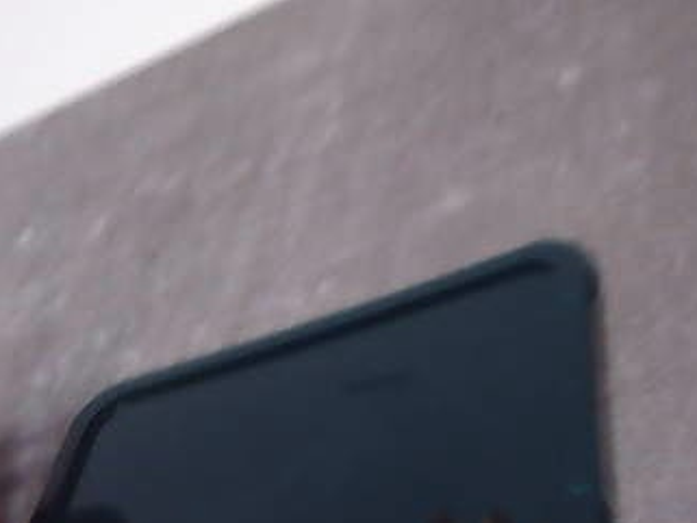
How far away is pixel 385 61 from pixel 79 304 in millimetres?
234

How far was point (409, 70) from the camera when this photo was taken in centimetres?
58.6

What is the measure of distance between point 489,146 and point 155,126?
336mm

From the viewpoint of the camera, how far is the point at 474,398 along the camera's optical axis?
0.361 m

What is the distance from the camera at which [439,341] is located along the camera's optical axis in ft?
1.290

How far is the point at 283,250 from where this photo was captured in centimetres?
51.8

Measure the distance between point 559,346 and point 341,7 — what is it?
16.59 inches

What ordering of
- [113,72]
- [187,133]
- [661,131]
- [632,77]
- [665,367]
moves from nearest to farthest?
[665,367], [661,131], [632,77], [187,133], [113,72]

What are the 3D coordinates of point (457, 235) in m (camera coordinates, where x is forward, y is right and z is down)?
(0.444, 0.049, -0.012)

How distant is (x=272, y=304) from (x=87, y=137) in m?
0.371

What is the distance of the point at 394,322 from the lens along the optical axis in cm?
41.8

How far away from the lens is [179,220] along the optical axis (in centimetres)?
61.1

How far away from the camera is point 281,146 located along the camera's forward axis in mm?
606

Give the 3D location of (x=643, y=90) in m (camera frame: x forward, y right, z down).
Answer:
(0.445, 0.136, -0.080)

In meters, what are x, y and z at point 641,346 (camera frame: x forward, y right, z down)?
(0.339, 0.104, 0.030)

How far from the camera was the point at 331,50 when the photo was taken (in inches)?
26.33

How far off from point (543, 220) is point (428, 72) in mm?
180

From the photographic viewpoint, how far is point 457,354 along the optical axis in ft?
1.254

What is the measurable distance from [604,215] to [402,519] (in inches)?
6.01

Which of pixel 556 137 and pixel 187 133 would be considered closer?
pixel 556 137

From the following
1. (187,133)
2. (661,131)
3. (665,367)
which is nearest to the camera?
(665,367)

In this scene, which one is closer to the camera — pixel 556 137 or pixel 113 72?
pixel 556 137

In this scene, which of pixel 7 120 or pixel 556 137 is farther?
pixel 7 120
